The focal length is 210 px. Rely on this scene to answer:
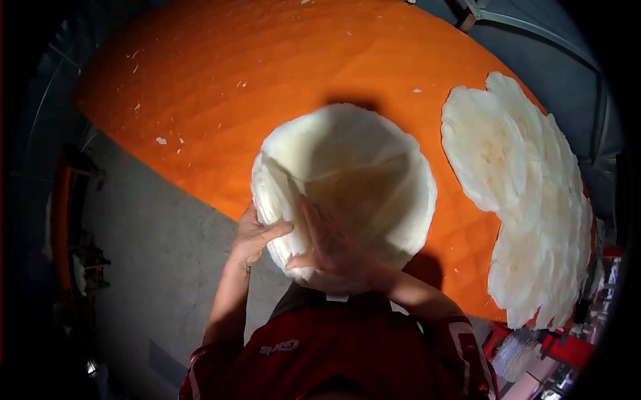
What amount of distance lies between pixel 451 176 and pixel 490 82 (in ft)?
1.528

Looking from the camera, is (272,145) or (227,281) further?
(272,145)

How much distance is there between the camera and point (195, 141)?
442mm

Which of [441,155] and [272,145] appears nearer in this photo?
[272,145]

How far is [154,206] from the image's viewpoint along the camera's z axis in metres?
1.293

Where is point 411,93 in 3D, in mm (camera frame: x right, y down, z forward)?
(244, -281, 438)

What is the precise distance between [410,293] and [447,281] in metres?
0.266

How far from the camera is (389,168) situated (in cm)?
38.9

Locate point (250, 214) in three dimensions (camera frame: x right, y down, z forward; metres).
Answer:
(-0.109, 0.022, 0.324)

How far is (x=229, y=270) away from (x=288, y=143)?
0.256 meters

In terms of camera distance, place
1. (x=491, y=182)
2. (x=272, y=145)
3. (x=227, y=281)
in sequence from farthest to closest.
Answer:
(x=491, y=182) → (x=272, y=145) → (x=227, y=281)

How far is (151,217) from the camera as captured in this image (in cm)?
128.9

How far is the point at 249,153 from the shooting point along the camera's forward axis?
433 mm

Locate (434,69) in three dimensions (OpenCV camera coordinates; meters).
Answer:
(0.358, -0.404, 0.450)

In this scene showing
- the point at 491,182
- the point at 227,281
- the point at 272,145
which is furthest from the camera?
the point at 491,182

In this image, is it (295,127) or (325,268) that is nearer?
(325,268)

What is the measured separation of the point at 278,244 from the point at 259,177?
12.5 cm

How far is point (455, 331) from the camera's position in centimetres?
19.9

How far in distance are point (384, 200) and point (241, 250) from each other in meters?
0.275

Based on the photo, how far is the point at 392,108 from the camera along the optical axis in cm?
43.1

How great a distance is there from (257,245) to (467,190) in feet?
1.669

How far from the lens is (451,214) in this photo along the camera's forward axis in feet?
1.399

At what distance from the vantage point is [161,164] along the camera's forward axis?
442 mm
